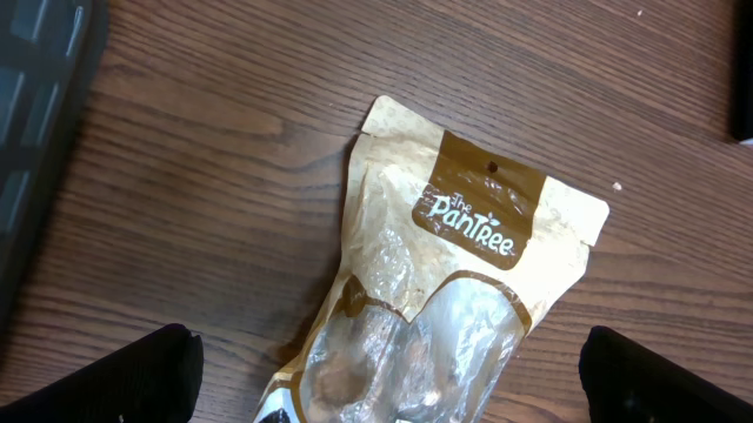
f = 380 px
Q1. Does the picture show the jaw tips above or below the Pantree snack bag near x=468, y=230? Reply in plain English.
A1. The jaw tips appear below the Pantree snack bag near x=468, y=230 in the picture.

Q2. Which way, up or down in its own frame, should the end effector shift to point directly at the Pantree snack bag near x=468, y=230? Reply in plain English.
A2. Move the gripper down.

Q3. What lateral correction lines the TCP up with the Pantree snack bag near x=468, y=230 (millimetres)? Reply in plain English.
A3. Looks like 51 mm to the right.

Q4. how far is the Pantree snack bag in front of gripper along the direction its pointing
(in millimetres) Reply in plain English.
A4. I'd say 114 mm.

